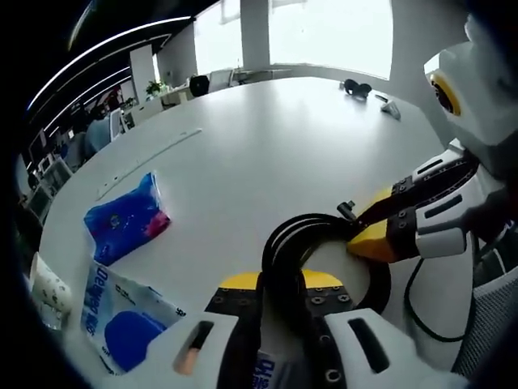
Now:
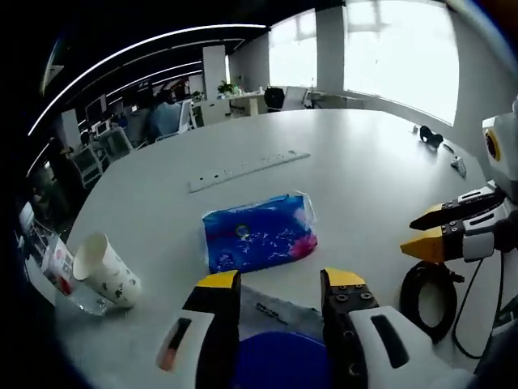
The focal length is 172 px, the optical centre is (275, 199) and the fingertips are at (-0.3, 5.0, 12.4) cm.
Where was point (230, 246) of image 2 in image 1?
[108, 237]
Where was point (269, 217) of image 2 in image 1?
[133, 201]
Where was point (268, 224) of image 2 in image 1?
[132, 208]
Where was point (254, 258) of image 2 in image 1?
[122, 244]
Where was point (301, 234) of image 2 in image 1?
[155, 211]
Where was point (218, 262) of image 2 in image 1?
[101, 254]
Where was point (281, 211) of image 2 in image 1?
[140, 193]
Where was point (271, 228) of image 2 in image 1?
[135, 211]
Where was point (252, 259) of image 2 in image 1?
[120, 245]
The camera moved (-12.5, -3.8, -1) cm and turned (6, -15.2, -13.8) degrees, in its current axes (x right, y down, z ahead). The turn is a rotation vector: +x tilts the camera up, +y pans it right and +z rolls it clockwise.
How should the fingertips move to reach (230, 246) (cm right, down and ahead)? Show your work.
Same point in image 1: (108, 237)
Lens distortion: too large to triangulate
Estimated depth: about 19.2 cm
Right of the camera: about -5.3 cm
Down from the camera: about 5.6 cm
From the fingertips = (right, down, depth) - fingertips = (-5.3, 5.6, 19.2) - (-0.3, 5.0, 12.4) = (-5.0, 0.6, 6.8) cm
Between the fingers? no
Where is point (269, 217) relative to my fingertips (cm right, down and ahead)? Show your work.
Same point in image 1: (133, 201)
Lens distortion: too large to triangulate
Estimated depth: about 21.2 cm
Right of the camera = (x - centre x) * depth / focal length = (269 - 275) * 21.2 / 172 = -0.7 cm
Down from the camera = (y - centre y) * depth / focal length = (217 - 199) * 21.2 / 172 = 2.2 cm
From the fingertips = (right, down, depth) - fingertips = (-0.7, 2.2, 21.2) - (-0.3, 5.0, 12.4) = (-0.4, -2.8, 8.8) cm
Between the fingers? no
